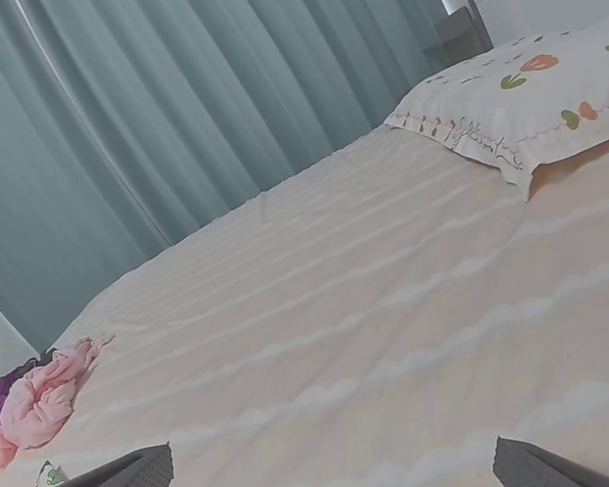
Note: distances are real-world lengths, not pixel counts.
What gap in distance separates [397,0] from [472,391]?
1.589 metres

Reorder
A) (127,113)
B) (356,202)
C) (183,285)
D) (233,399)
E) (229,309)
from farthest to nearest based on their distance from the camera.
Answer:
1. (127,113)
2. (183,285)
3. (356,202)
4. (229,309)
5. (233,399)

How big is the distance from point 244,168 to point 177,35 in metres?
0.667

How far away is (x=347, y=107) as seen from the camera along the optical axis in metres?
1.436

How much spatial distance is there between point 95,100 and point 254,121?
788mm

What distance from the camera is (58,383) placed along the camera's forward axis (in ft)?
1.732

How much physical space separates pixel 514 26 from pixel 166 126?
4.602 ft

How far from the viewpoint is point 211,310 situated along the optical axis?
502mm

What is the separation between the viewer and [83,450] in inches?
13.34

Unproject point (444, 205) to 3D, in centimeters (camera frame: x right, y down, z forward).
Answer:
(16.4, -4.7, 38.4)

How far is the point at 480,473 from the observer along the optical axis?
0.127 metres

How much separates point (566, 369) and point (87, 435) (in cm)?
51.8

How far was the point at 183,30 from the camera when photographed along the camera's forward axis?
133.0 centimetres

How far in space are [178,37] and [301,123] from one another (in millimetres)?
662

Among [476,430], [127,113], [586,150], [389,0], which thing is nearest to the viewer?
[476,430]

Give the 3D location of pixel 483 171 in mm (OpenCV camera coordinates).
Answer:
(229, -96, 407)

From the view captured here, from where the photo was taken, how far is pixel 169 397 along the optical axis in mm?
348

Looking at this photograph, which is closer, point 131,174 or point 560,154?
point 560,154

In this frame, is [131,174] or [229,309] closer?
[229,309]

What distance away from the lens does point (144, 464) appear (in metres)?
0.072

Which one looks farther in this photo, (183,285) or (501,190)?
(183,285)

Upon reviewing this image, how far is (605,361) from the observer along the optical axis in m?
0.134

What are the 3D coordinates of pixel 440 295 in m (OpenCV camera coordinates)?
(0.107, 0.040, 0.255)
